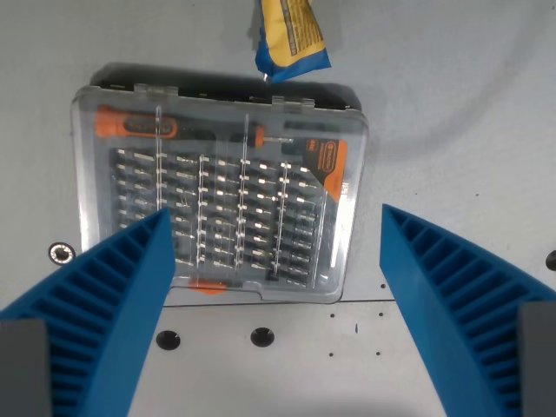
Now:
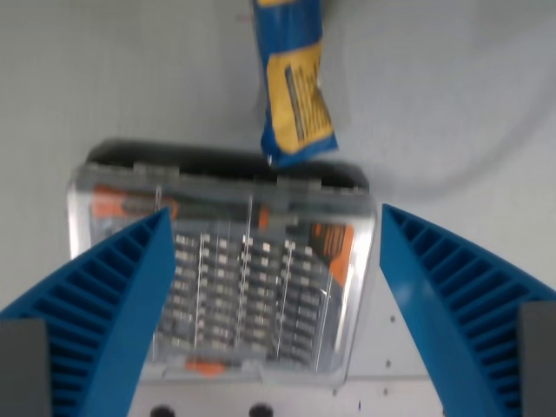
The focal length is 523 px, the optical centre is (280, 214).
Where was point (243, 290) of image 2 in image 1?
[242, 211]
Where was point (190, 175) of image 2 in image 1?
[188, 95]
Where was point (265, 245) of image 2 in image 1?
[262, 165]
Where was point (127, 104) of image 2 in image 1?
[126, 27]
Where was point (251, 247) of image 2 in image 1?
[248, 167]
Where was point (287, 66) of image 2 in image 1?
out of view
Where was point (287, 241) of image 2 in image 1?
[282, 161]
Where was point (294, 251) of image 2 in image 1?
[290, 170]
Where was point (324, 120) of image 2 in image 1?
[316, 35]
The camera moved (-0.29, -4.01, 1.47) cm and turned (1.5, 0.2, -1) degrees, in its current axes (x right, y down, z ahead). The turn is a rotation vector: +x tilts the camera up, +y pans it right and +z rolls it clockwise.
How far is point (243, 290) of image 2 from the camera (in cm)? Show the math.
In image 1: (242, 211)
Lens distortion: small
Corrected for the turn = (242, 211) rotated by (-1.5, -0.2, 1) degrees = (240, 224)
Disparity in y = 224 − 290 = -66 px
Pixels from centre = 224 − 214 = 10 px
Depth = (focal length × move down − pixels from centre × move ahead) ÷ disparity = (523 × (-4.01) − 10 × 1.47) ÷ (-66) = (-2097.23 − 14.7) ÷ (-66) = -2111.93 ÷ (-66) = 32.0 cm
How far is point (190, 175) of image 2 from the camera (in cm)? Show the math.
In image 1: (188, 95)
Lens distortion: small
Corrected for the turn = (188, 95) rotated by (-1.5, -0.2, 1) degrees = (189, 108)
Disparity in y = 108 − 175 = -67 px
Pixels from centre = 108 − 214 = -106 px
Depth = (focal length × move down − pixels from centre × move ahead) ÷ disparity = (523 × (-4.01) − (-106) × 1.47) ÷ (-67) = (-2097.23 − (-155.82)) ÷ (-67) = -1941.41 ÷ (-67) = 29.0 cm
